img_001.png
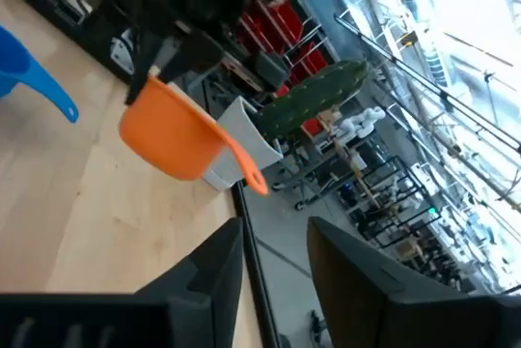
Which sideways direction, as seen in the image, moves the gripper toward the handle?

left

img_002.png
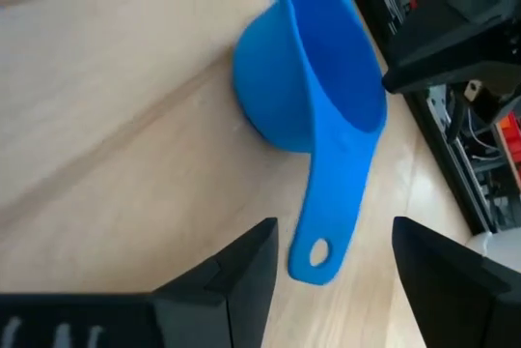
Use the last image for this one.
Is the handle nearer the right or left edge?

right

